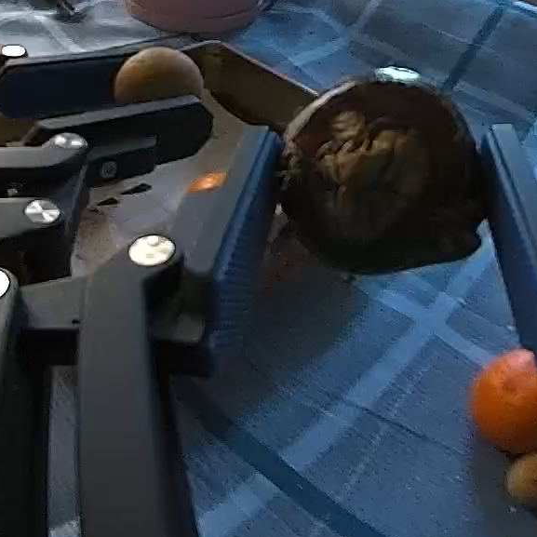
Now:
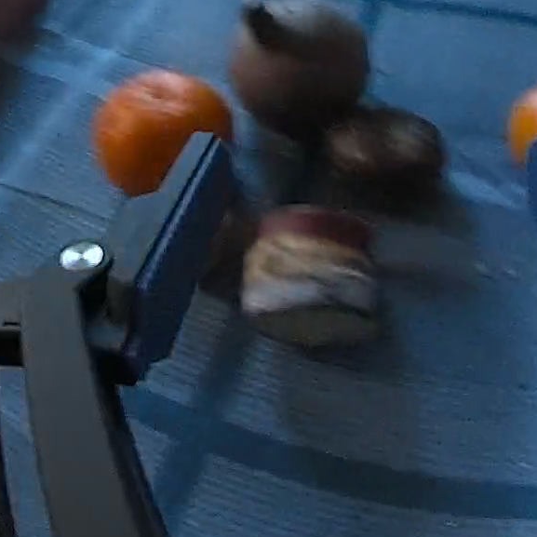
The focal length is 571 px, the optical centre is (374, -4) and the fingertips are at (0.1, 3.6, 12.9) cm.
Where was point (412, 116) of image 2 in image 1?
out of view
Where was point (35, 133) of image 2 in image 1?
[385, 361]
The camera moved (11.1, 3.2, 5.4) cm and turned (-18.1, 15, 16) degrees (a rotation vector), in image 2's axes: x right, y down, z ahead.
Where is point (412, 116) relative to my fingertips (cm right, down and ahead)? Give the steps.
Same point in image 1: out of view, so can't triangulate
Depth by eye ≈ 18.6 cm
Right of the camera = (x − centre x) × depth ÷ focal length = (412 − 374) × 18.6 ÷ 571 = 1.2 cm
Down from the camera = (y − centre y) × depth ÷ focal length = (116 − (-4)) × 18.6 ÷ 571 = 3.9 cm
From the fingertips = (right, down, depth) − fingertips = (1.2, 3.9, 18.6) − (0.1, 3.6, 12.9) = (1.1, 0.3, 5.7) cm
Would closing now pinch that exact spot? no
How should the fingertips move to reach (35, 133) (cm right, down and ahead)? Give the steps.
Same point in image 1: (385, 361)
Lens distortion: too large to triangulate
Depth by eye ≈ 18.9 cm
Right of the camera ≈ -13.2 cm
Down from the camera ≈ 5.3 cm
From the fingertips = (right, down, depth) − fingertips = (-13.2, 5.3, 18.9) − (0.1, 3.6, 12.9) = (-13.3, 1.7, 6.0) cm
Would closing now pinch that exact spot? no
